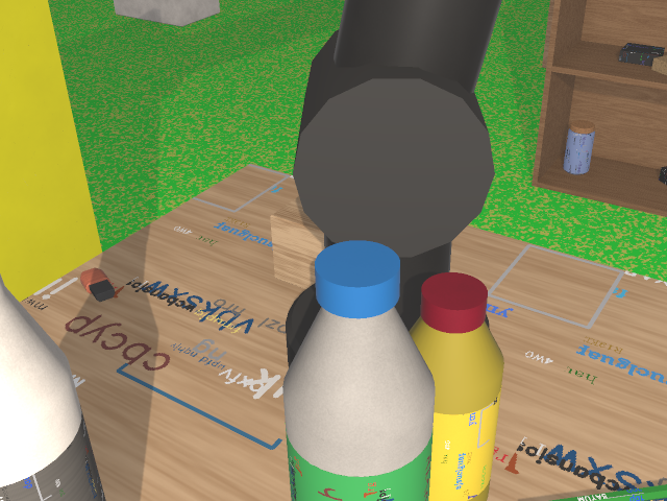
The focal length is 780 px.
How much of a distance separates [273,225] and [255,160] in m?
1.682

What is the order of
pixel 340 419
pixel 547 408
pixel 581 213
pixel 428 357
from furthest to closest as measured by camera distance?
pixel 581 213
pixel 547 408
pixel 428 357
pixel 340 419

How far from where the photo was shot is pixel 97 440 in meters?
0.455

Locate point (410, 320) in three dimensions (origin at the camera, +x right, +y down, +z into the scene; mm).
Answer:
(44, 41, 449)

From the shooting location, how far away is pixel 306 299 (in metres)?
0.510

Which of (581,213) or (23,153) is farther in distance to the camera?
(581,213)

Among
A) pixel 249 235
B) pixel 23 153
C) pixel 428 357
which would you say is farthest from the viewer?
pixel 23 153

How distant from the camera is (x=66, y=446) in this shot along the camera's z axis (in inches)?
11.59

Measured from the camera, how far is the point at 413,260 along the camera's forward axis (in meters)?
0.427

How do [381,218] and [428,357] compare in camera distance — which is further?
[381,218]

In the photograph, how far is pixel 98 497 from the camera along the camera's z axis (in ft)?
1.068

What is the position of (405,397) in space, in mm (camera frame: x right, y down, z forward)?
(26, 53, 279)

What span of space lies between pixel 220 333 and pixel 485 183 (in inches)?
9.35

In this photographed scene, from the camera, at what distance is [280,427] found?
1.511 ft

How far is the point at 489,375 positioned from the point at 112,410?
243 millimetres

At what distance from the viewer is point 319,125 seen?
14.45 inches

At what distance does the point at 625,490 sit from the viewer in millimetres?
415

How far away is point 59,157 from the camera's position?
0.917 m

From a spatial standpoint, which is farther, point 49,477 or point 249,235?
point 249,235

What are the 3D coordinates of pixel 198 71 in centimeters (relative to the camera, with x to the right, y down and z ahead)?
(-50.2, -66.4, 288.1)

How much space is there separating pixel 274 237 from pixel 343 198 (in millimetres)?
192

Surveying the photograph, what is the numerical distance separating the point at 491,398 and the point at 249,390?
0.179 meters

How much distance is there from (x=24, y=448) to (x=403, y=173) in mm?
208
